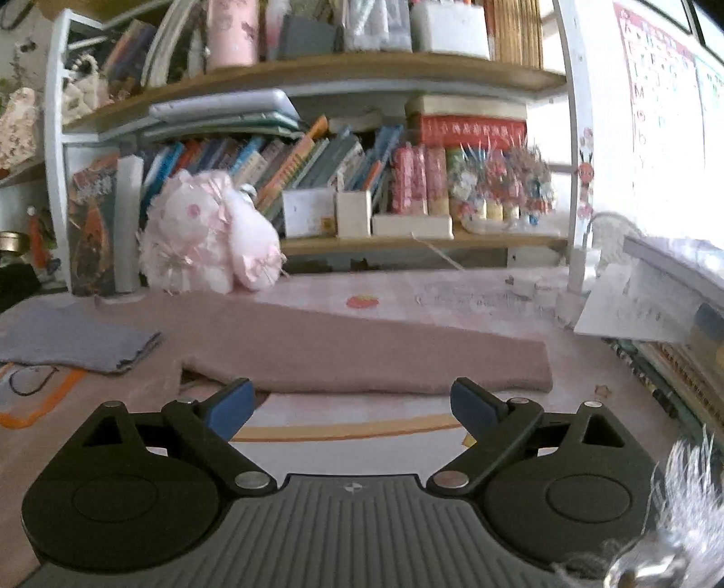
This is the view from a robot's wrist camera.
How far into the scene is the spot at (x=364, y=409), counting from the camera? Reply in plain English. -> The distance between the lens and the spot at (x=364, y=409) is 22.2 centimeters.
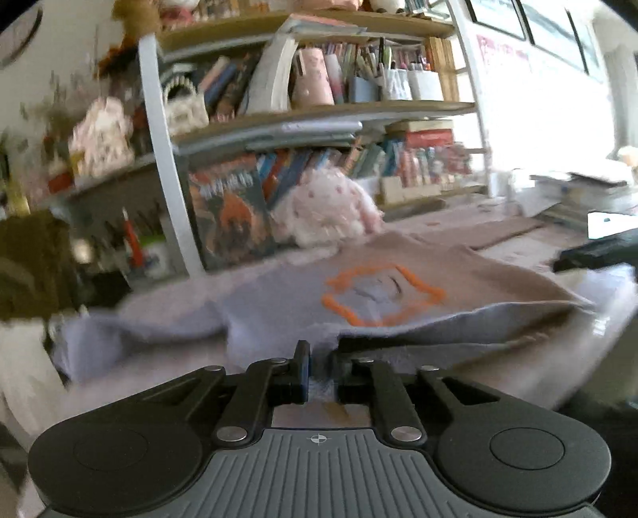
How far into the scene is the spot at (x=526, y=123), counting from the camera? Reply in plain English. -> The distance between the lens and the spot at (x=526, y=123) is 119.8 centimeters.
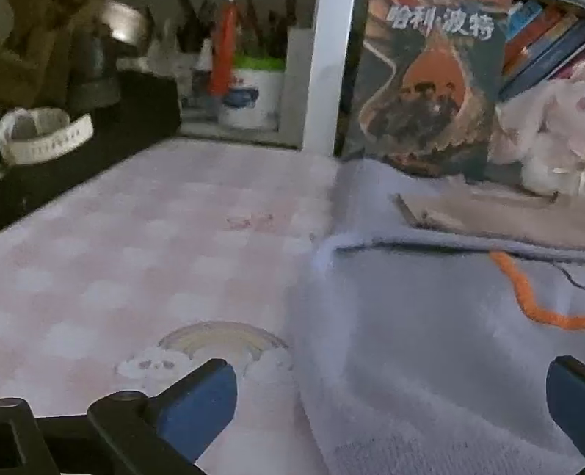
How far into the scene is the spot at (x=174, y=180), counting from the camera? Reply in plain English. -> The distance between the lens and the spot at (x=174, y=180) is 52.1 centimeters.
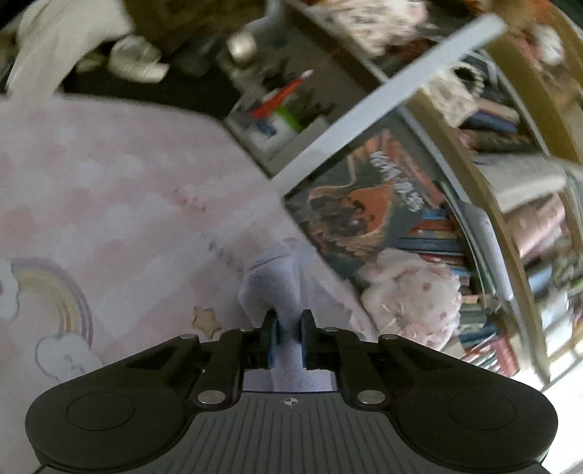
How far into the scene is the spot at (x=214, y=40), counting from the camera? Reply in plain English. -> The distance between the lens and the spot at (x=214, y=40) is 32.2 centimeters.
